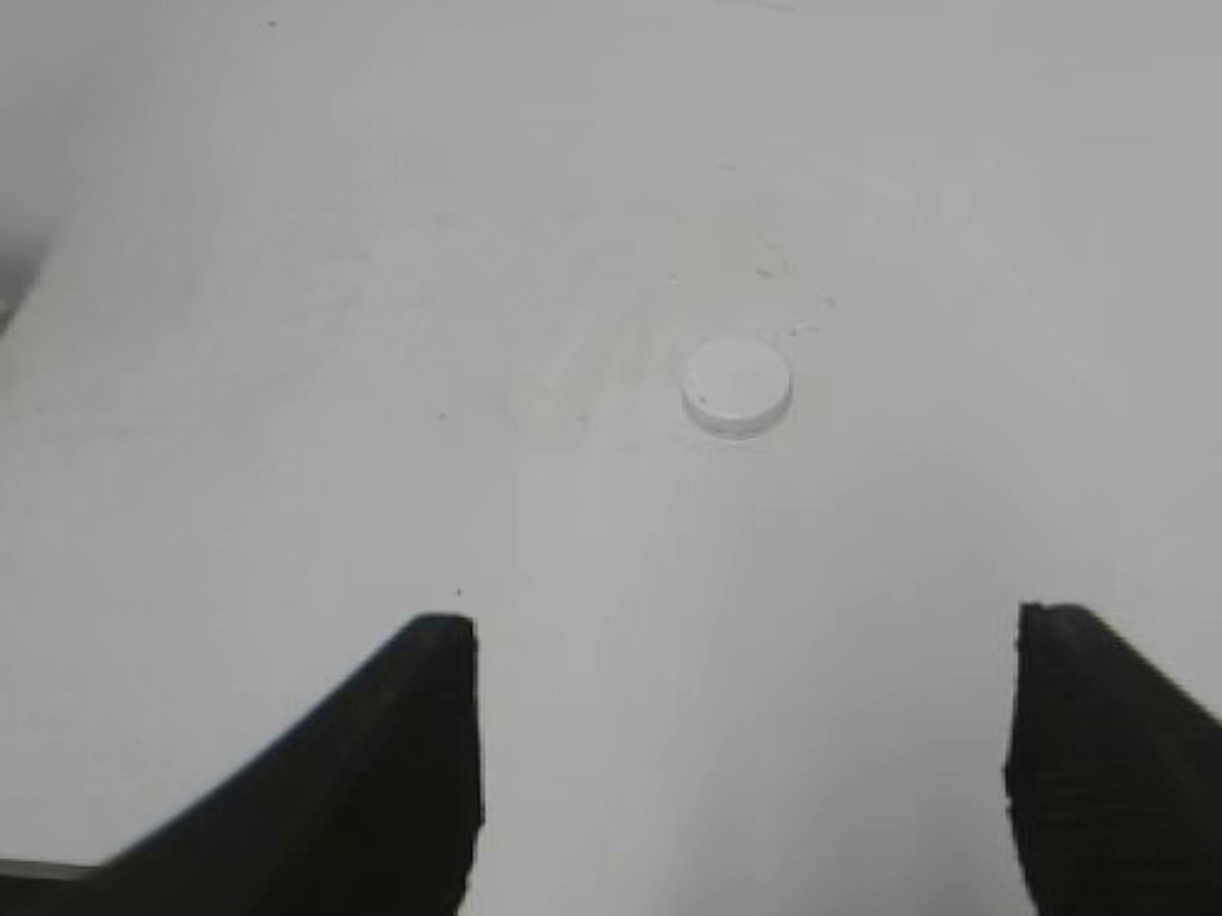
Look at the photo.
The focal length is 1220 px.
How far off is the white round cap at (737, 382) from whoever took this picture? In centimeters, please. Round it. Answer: 44cm
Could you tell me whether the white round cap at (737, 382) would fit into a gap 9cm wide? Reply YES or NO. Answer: YES
